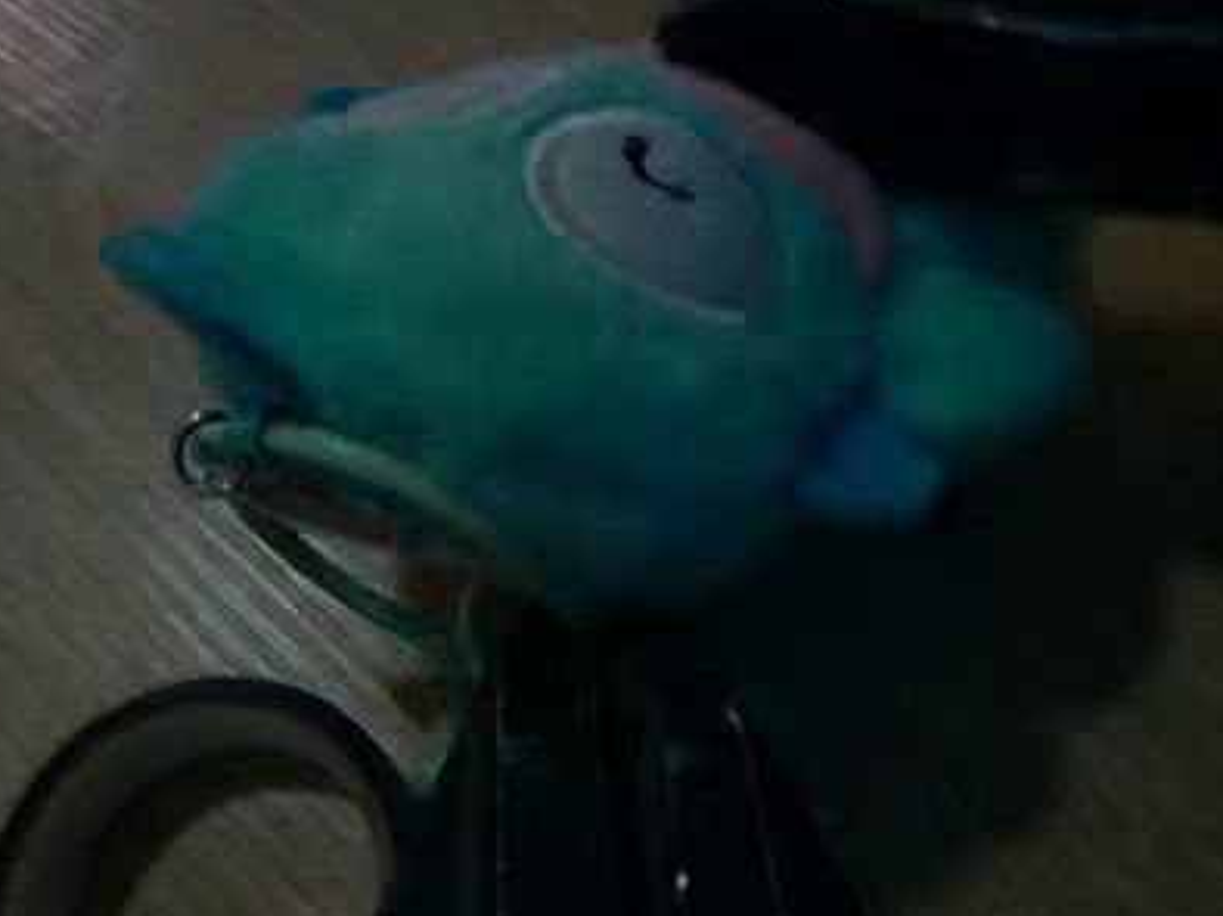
Query: Set the gripper width for the plush: how wide is it? Answer in centimeters. Round it.
Result: About 7 cm.
Query: As seen in the photo, which lies farther from the camera: the plush or the tape roll?
Result: The tape roll.
